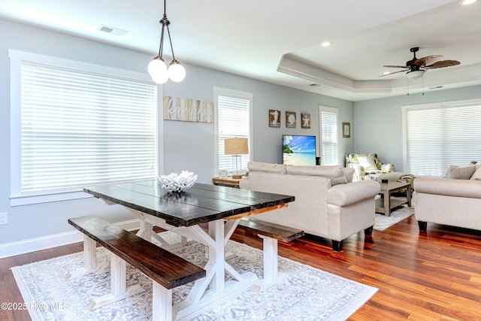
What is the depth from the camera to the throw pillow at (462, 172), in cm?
345.3
